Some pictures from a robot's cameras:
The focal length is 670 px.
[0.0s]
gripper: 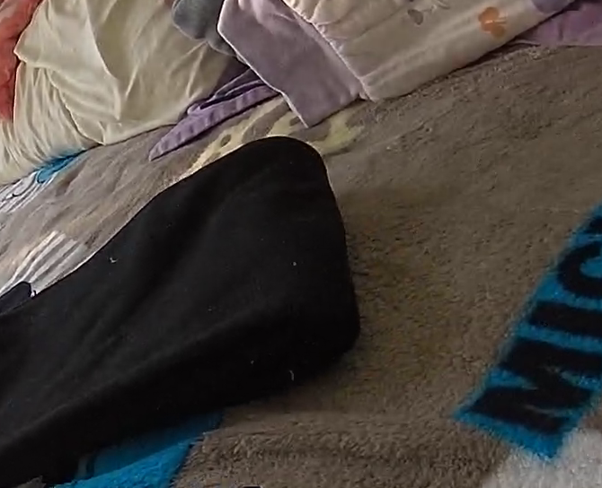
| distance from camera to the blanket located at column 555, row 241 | 20.5 cm. |
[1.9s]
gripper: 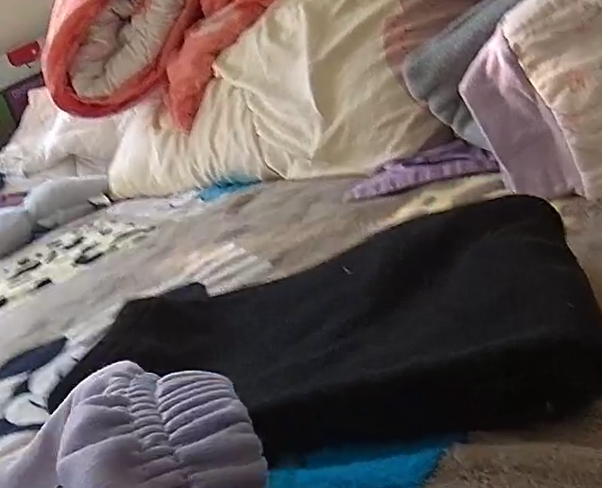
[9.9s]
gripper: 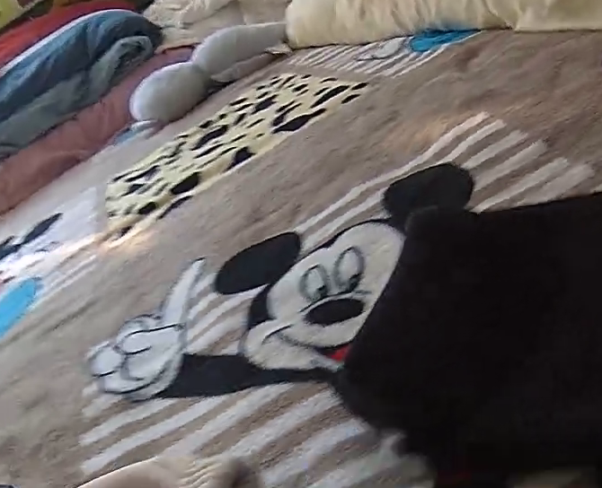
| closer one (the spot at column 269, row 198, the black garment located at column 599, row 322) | The black garment located at column 599, row 322. |
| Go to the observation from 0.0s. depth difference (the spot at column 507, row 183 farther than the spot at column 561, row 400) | 8.9 cm. |
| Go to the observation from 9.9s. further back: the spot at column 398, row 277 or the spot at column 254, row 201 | The spot at column 254, row 201. |
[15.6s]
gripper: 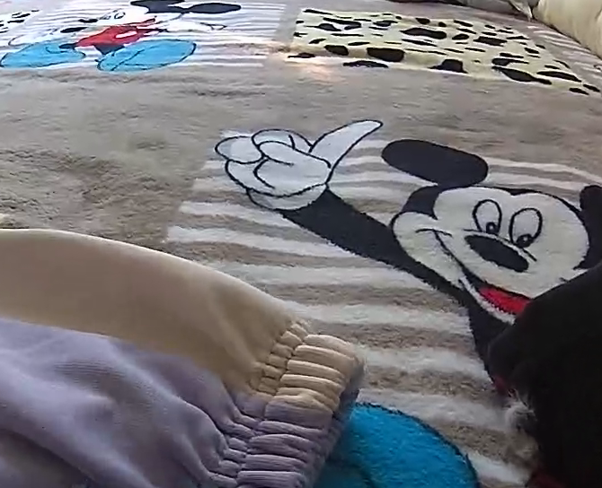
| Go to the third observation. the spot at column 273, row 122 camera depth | 63.6 cm. |
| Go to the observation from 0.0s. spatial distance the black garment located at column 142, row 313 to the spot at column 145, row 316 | 0.5 cm. |
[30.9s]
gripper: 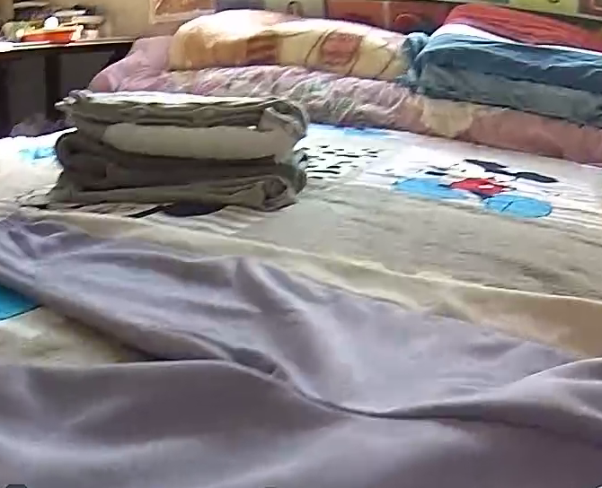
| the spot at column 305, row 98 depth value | 138.5 cm. |
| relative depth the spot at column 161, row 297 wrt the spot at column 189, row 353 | 7.7 cm. |
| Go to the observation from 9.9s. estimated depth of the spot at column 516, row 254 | 23.3 cm. |
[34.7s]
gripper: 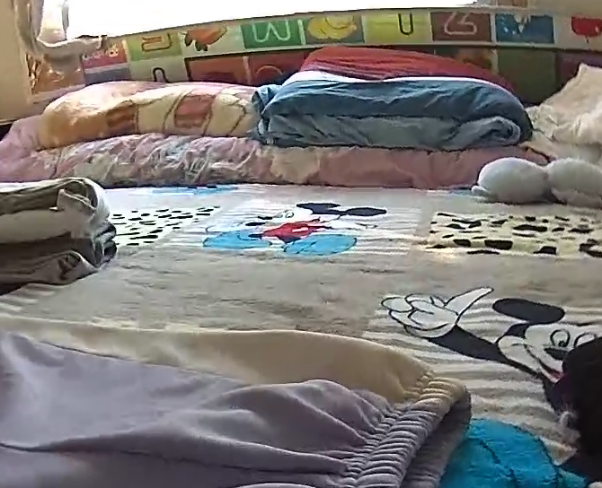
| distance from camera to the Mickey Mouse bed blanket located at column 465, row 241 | 73.6 cm. |
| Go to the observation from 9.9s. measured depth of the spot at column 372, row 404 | 21.0 cm. |
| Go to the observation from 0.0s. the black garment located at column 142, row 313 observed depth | 25.3 cm. |
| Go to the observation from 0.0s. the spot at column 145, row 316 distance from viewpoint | 24.8 cm. |
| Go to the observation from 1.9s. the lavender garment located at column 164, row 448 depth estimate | 11.5 cm. |
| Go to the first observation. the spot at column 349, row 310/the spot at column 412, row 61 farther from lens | The spot at column 412, row 61. |
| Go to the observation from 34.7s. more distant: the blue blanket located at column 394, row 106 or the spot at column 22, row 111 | The spot at column 22, row 111. |
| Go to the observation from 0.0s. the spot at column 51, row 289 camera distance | 31.9 cm. |
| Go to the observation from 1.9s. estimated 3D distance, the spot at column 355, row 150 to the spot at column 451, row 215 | 28.9 cm. |
